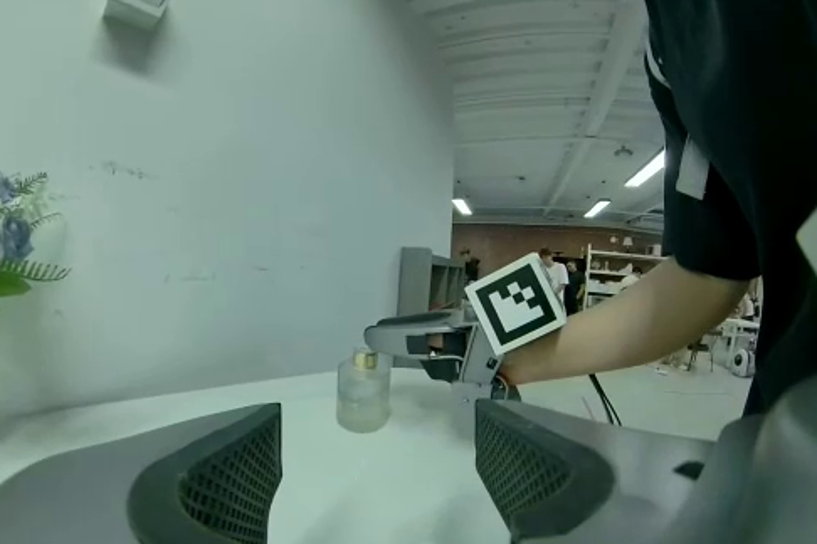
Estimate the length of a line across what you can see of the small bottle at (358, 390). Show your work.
Actual span ≈ 6.3 cm
Endpoints: (338, 390), (389, 390)
Apparent span = 389 - 338 = 51 px
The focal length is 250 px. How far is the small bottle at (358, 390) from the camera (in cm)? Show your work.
Depth = focal length * actual span / apparent span = 250 * 6.3 / 51 = 30.9 cm
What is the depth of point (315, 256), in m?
0.659
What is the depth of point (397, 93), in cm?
102.4
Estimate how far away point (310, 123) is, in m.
0.589
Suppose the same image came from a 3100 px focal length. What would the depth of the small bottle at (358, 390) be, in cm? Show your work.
Depth = focal length * actual span / apparent span = 3100 * 6.3 / 51 = 382.9 cm
